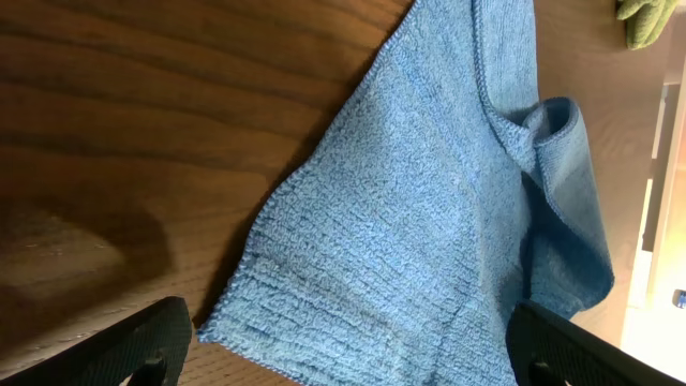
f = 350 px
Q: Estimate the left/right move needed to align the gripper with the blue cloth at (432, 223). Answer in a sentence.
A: The sideways correction needed to align the end effector with the blue cloth is 45 mm right.
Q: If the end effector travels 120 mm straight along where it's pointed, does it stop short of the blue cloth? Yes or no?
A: No
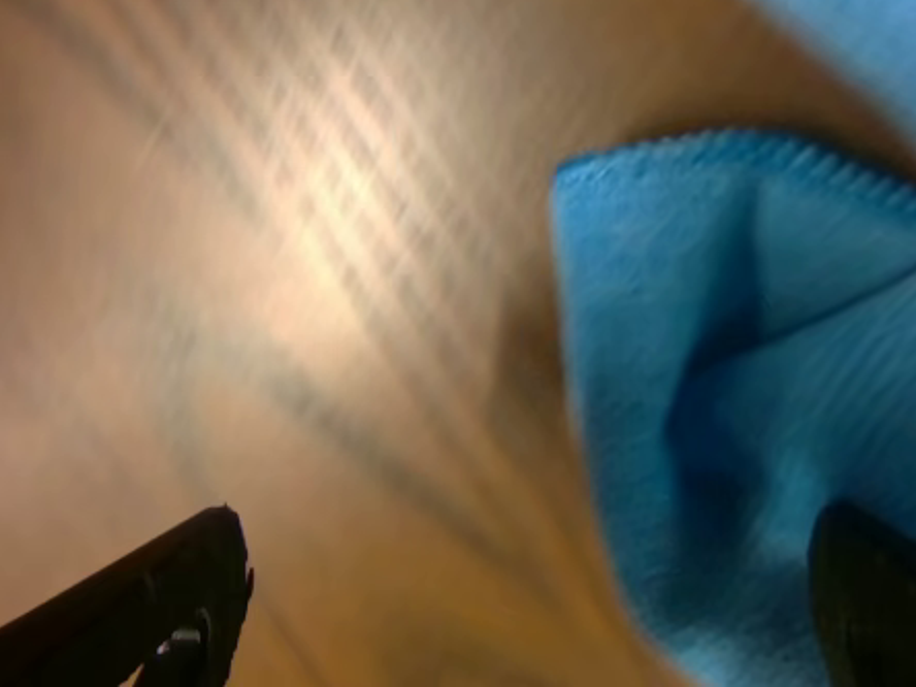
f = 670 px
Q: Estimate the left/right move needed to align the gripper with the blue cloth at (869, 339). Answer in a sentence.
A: The sideways correction needed to align the end effector with the blue cloth is 53 mm right.
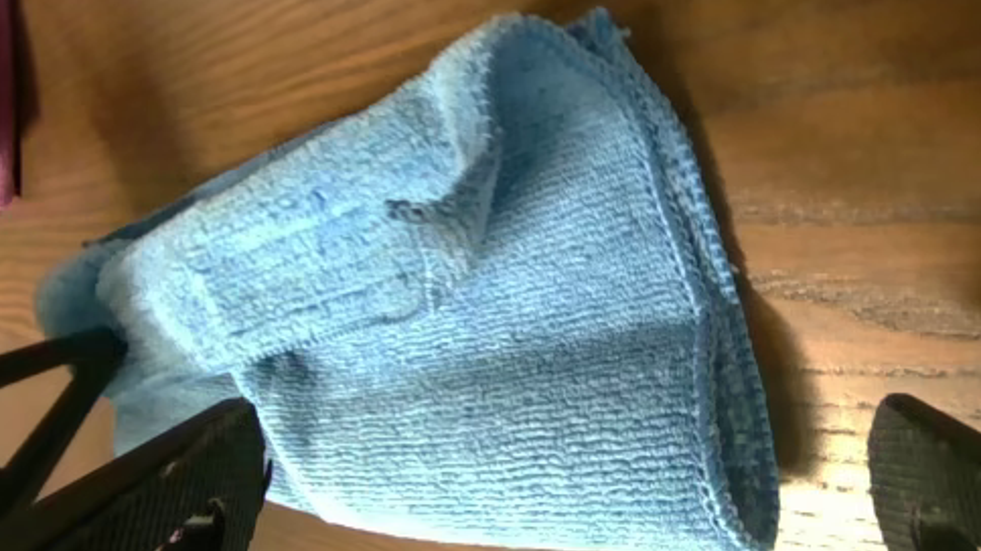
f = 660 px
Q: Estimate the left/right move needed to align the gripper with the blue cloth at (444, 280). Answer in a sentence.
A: The sideways correction needed to align the end effector with the blue cloth is 28 mm left.
